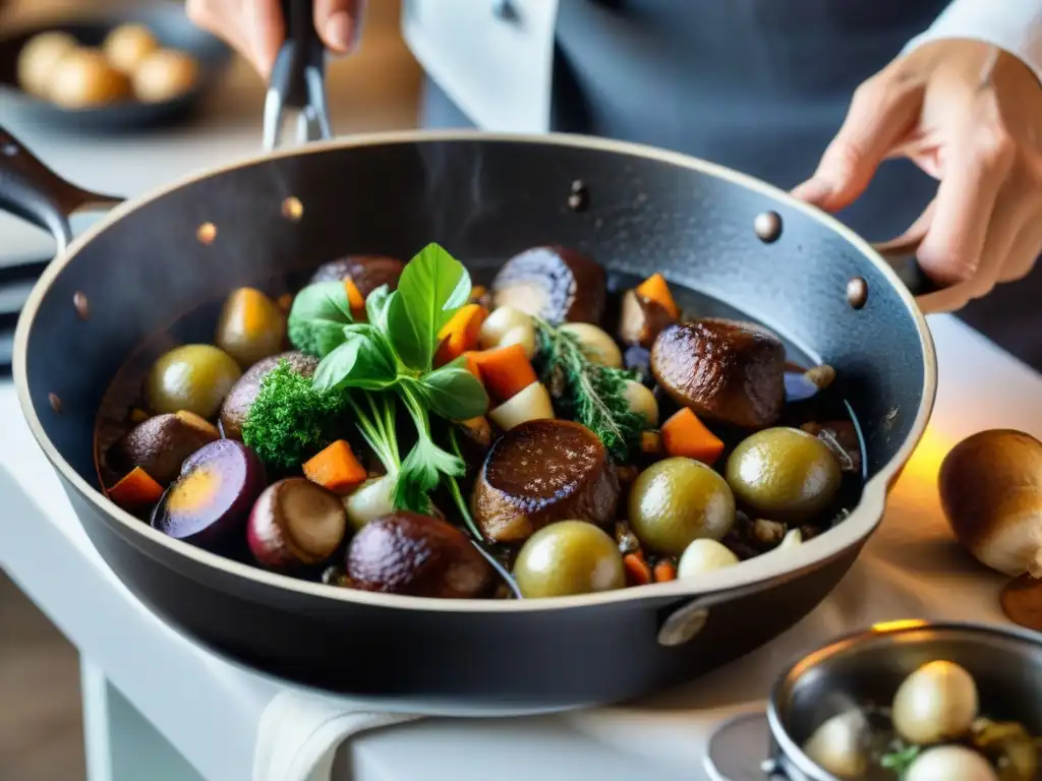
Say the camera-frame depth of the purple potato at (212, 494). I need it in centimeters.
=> 62.5 centimeters.
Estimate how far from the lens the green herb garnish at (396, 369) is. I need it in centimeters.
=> 64.9 centimeters.
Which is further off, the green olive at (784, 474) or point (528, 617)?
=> The green olive at (784, 474).
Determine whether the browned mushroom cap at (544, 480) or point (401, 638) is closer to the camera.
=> Point (401, 638).
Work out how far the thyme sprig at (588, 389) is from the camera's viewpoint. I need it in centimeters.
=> 68.5 centimeters.
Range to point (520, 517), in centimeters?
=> 62.6 centimeters.
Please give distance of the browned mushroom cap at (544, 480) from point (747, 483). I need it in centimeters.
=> 8.2 centimeters.
